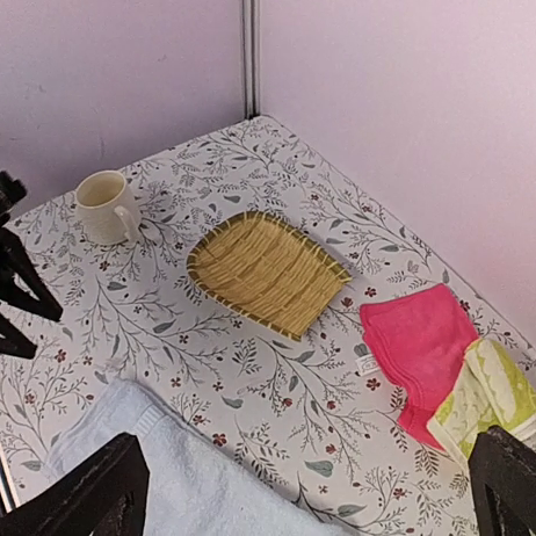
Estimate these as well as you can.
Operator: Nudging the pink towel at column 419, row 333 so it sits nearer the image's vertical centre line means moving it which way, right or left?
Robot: left
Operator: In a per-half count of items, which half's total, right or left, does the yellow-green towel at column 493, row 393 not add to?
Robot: left
